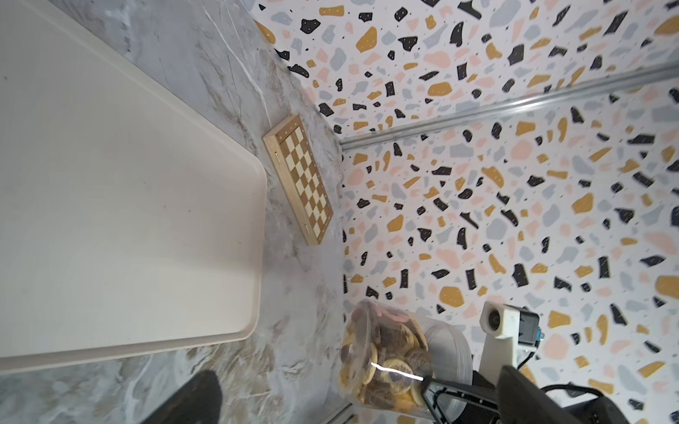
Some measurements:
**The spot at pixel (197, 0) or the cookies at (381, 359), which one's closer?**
The cookies at (381, 359) is in front.

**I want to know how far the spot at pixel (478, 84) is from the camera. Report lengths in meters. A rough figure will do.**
The camera is 0.74 m from the spot at pixel (478, 84).

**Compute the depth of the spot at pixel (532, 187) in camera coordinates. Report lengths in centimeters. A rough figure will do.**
Looks like 75 cm.

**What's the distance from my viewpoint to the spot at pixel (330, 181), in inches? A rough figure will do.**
About 32 in from the camera.

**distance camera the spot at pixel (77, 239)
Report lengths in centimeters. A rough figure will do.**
The camera is 26 cm from the spot at pixel (77, 239).

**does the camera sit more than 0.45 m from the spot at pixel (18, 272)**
No

